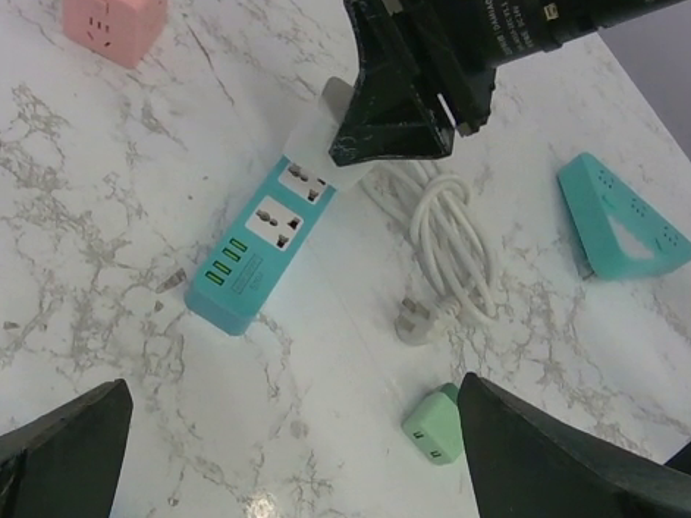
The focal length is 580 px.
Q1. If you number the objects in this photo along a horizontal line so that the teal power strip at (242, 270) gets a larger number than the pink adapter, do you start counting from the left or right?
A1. Left.

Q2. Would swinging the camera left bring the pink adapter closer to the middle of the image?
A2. Yes.

